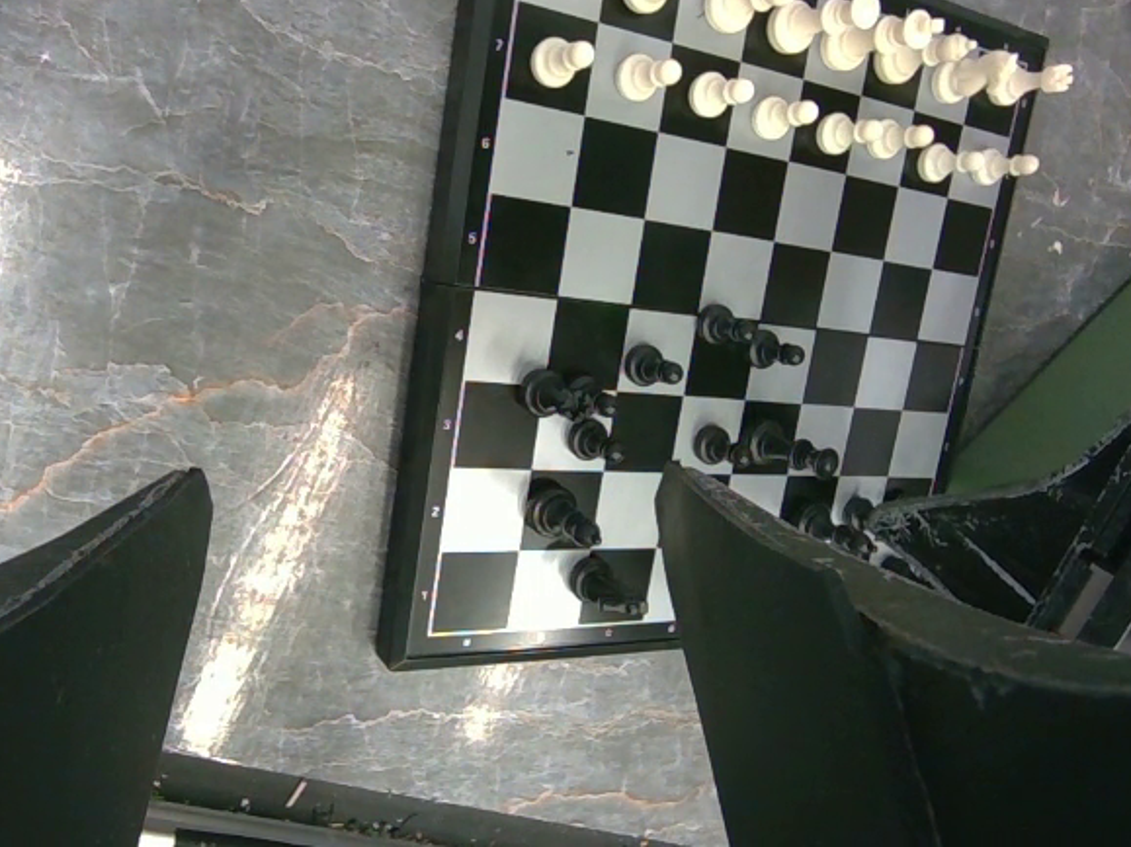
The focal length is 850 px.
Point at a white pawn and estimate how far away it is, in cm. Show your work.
Location: (645, 75)
Endpoints: (616, 77), (680, 77)
Apparent span = 680 - 616 = 64 px
True span ~ 2.3 cm
Distance = focal length * true span / apparent span = 850 * 2.3 / 64 = 30.5 cm
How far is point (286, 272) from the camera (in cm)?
28.2
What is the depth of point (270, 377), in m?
0.287
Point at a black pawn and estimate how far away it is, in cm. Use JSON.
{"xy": [651, 369], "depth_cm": 32.2}
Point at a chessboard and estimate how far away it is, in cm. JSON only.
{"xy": [628, 213], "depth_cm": 30.9}
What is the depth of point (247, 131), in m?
0.269
